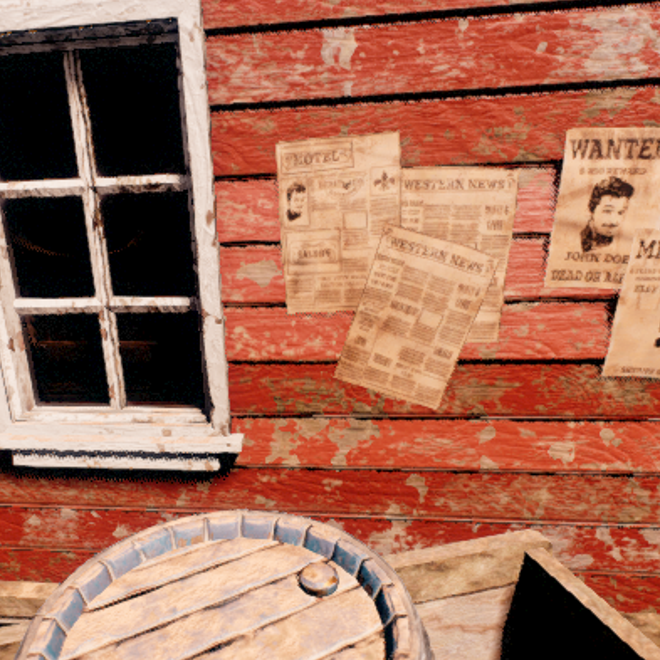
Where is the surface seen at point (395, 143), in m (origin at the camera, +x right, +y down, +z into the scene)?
(0.20, -0.58, 1.77)

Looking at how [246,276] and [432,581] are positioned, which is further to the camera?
[246,276]

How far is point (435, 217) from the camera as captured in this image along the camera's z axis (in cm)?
182

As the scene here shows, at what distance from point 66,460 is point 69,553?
0.50m

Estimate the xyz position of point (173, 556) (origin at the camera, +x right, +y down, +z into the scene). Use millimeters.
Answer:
(-300, 435, 973)

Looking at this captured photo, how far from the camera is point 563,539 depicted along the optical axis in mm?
2091

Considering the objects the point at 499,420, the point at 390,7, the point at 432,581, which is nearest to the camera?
the point at 432,581

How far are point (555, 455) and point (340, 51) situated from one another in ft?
5.10

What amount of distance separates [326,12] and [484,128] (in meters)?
0.59

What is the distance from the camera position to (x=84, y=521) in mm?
2140

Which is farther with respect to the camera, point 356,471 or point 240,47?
point 356,471

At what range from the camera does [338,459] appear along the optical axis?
6.66 ft

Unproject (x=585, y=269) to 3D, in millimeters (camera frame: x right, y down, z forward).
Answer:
(812, -186, 1843)

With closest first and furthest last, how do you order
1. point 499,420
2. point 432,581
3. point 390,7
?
point 432,581 < point 390,7 < point 499,420

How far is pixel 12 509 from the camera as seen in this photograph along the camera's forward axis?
2143 mm

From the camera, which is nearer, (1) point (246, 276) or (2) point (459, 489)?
(1) point (246, 276)

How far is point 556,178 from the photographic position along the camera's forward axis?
181cm

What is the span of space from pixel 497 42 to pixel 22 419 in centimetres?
213

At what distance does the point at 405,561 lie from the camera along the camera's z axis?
1488 millimetres

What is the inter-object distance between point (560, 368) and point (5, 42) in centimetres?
216

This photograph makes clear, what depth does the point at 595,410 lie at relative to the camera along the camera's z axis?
6.44ft

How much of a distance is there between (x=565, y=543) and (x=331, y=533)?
1.47 m

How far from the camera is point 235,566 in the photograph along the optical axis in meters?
0.95
